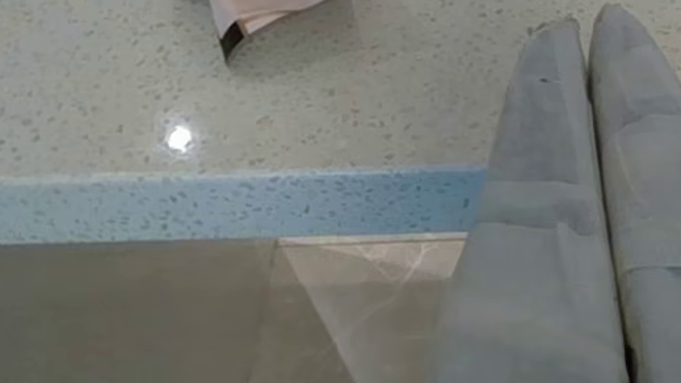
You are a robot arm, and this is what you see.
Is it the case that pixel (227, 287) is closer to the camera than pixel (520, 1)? no
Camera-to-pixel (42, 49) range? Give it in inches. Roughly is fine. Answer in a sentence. I'd estimate 15 inches.
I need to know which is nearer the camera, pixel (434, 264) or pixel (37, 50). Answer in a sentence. Pixel (37, 50) is closer to the camera.
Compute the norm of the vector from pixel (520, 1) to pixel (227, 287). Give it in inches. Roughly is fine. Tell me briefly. Just about 33 inches.
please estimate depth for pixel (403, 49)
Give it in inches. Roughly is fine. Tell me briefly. 14 inches.
